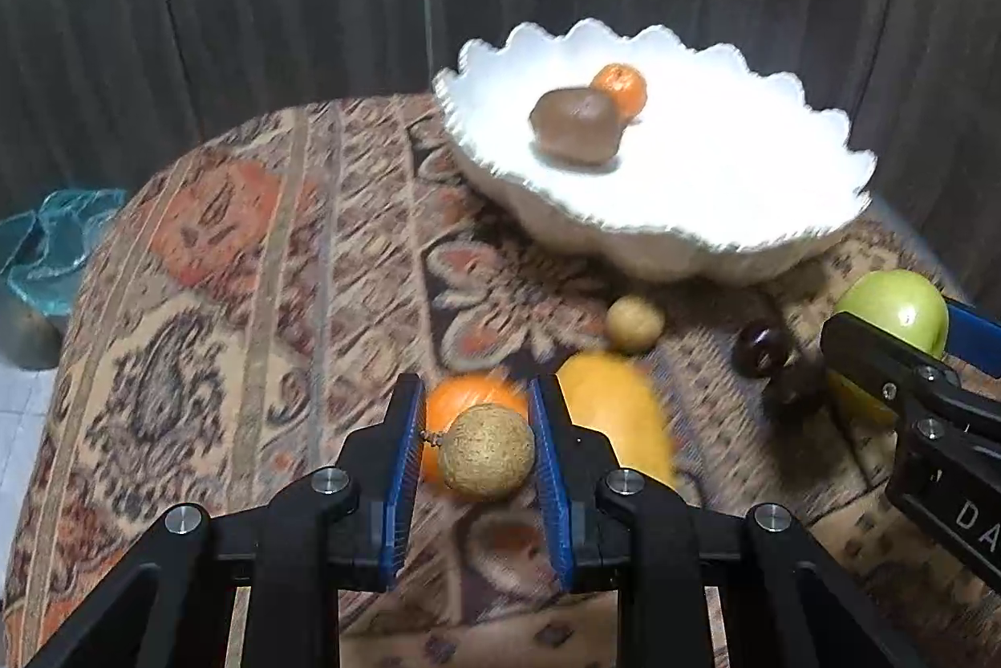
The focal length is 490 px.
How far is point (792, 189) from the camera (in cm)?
28.5
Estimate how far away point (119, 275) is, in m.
0.254
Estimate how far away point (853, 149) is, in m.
0.427
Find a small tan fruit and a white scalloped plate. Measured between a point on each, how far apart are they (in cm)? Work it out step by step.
Small tan fruit: pixel (635, 325), depth ≈ 21.1 cm
White scalloped plate: pixel (729, 184), depth ≈ 31.4 cm
Gap in the image plane ≈ 13.7 cm
Depth gap = 31.4 - 21.1 = 10.3 cm
Total distance = √(gap in the image plane² + depth gap²) = √(13.7² + 10.3²) = 17.1 cm
